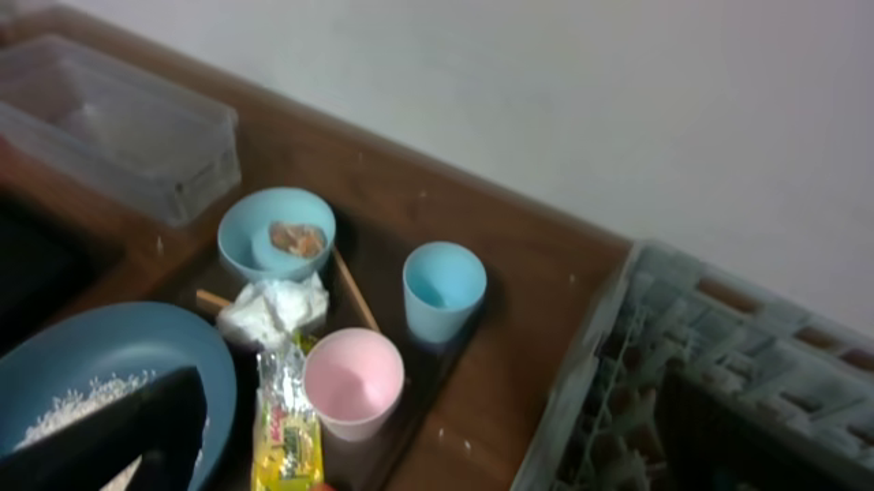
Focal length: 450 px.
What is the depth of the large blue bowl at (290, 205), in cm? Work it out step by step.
Real span ~ 12.0 cm
Opposite edges: (219, 236), (335, 233)
Span in pixels = sqrt((335 - 219)**2 + (236 - 233)**2) = 116 px
Distance from the camera = focal length * real span / span in pixels = 450 * 12.0 / 116 = 46.6 cm
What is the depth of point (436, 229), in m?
0.559
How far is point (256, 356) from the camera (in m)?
0.424
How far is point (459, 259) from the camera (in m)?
0.433
